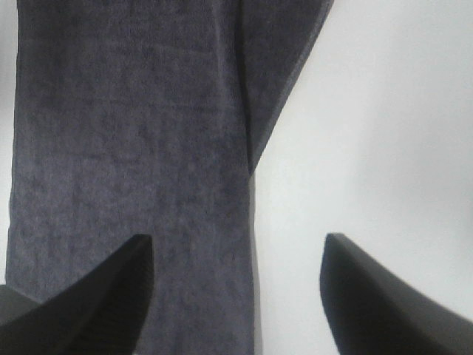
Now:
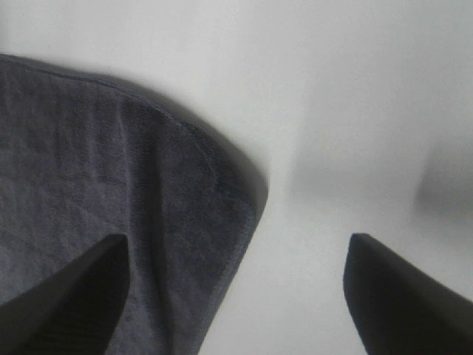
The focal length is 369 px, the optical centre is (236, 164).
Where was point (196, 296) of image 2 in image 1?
[273, 85]
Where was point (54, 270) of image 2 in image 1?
[118, 113]
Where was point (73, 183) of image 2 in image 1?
[147, 25]
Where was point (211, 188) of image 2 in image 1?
out of view
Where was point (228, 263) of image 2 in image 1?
[303, 48]
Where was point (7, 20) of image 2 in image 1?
out of view
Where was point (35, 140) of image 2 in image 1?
out of view
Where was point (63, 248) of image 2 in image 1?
[131, 88]
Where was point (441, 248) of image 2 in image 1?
out of view
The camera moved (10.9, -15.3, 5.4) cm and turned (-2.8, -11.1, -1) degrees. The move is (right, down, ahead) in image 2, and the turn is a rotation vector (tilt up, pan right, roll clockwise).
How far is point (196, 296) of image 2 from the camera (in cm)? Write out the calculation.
Match in image 1: (273, 85)
Lens distortion: small
With the camera's turn undone = (273, 85) rotated by (2.8, 11.1, 1) degrees = (350, 64)
Shift in y = 64 − 296 = -232 px
Pixels from centre = 64 − 164 = -100 px
Depth = (focal length × move down − pixels from centre × move ahead) / shift = (369 × (-15.3) − (-100) × 5.4) / (-232) = (-5645.7 − (-540)) / (-232) = -5105.7 / (-232) = 22.0 cm
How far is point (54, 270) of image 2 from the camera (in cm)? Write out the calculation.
Match in image 1: (118, 113)
Lens distortion: small
With the camera's turn undone = (118, 113) rotated by (2.8, 11.1, 1) degrees = (194, 96)
Shift in y = 96 − 270 = -174 px
Pixels from centre = 96 − 164 = -68 px
Depth = (focal length × move down − pixels from centre × move ahead) / shift = (369 × (-15.3) − (-68) × 5.4) / (-174) = (-5645.7 − (-367.2)) / (-174) = -5278.5 / (-174) = 30.3 cm
